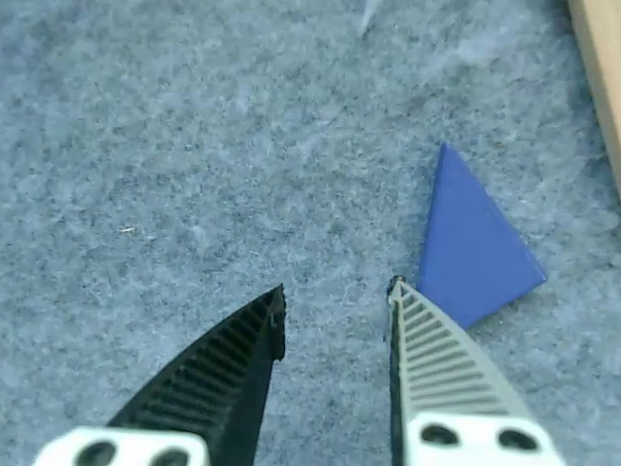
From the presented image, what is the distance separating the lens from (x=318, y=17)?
0.415 feet

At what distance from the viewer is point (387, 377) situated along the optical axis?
0.15 meters

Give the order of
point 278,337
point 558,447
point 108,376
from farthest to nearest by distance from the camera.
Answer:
point 108,376 > point 558,447 > point 278,337

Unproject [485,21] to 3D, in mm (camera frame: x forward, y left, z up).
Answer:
(120, -47, 56)

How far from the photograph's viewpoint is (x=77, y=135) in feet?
0.48

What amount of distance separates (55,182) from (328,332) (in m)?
0.10

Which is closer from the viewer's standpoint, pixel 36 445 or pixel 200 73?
pixel 200 73

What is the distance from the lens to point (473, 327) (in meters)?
0.14

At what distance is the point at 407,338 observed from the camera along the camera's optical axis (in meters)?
0.10

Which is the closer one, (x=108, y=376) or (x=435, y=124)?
(x=435, y=124)

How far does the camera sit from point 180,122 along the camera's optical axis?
0.14 m

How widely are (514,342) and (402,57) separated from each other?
0.297 ft

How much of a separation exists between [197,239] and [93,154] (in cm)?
4.3

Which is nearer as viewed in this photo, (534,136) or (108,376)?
(534,136)

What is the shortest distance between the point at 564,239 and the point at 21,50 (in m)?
0.18

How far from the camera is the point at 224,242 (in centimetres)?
14.5

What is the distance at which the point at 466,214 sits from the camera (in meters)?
0.12

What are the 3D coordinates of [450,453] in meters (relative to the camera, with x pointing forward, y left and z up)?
(0.069, -0.022, -0.034)

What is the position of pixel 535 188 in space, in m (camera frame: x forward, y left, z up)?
(0.127, -0.063, 0.012)

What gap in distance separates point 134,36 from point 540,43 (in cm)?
11.6

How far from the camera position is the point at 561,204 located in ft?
0.41

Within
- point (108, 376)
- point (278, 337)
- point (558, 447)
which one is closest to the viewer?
point (278, 337)

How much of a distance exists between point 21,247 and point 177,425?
11.4cm
